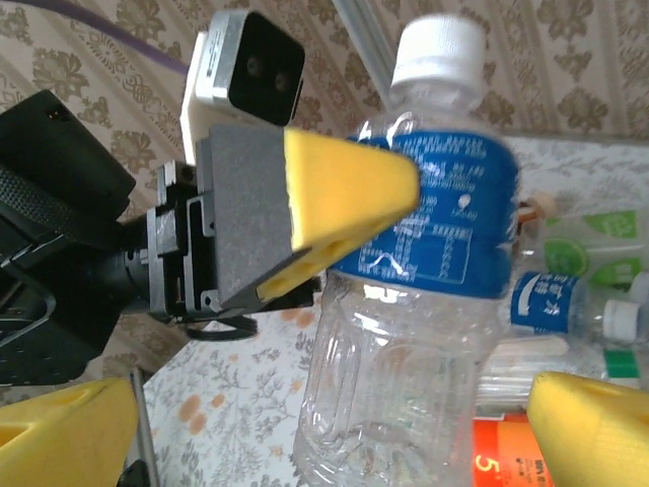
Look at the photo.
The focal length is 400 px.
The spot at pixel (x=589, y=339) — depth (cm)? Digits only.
31.6

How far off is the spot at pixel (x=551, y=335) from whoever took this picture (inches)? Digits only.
12.9

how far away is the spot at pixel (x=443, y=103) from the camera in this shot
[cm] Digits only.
12.0

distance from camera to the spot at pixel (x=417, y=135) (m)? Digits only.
0.110

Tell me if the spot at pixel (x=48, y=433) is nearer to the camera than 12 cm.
Yes.

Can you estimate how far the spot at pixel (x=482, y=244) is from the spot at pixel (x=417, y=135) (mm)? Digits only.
35

